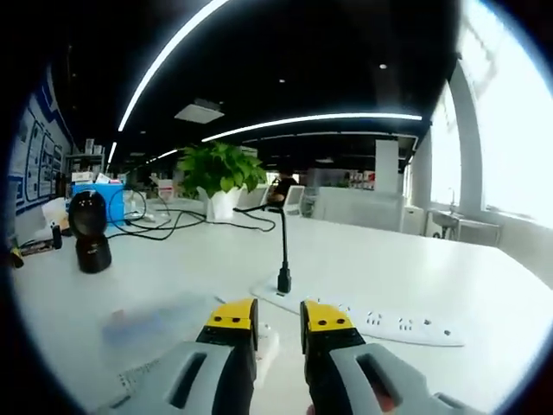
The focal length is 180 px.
direct distance the green potted plant @ (218, 173)–the spot at pixel (417, 264): 665 millimeters
the spot at pixel (408, 111) distance from viewpoint: 2665 millimeters
the white power strip @ (380, 319) depth from viewpoint: 172 millimeters
